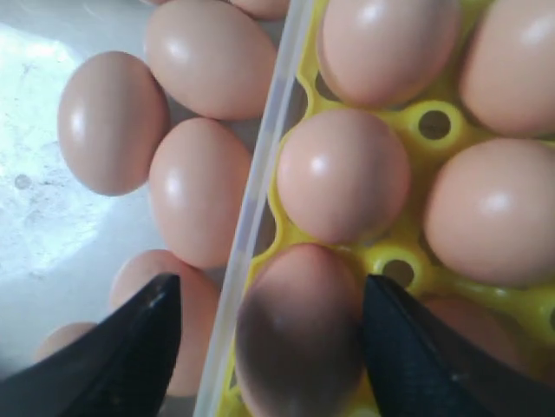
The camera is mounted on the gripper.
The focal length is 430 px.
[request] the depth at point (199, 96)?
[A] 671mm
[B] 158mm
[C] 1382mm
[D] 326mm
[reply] [B] 158mm
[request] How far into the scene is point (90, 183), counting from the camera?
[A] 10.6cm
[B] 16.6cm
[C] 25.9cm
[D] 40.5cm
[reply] [B] 16.6cm
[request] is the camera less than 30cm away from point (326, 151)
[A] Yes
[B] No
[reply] [A] Yes
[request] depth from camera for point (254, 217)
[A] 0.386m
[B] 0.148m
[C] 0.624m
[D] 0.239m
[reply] [B] 0.148m
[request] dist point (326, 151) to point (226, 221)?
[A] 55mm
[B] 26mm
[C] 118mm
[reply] [A] 55mm
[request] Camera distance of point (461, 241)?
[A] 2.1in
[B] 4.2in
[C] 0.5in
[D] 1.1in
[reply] [B] 4.2in
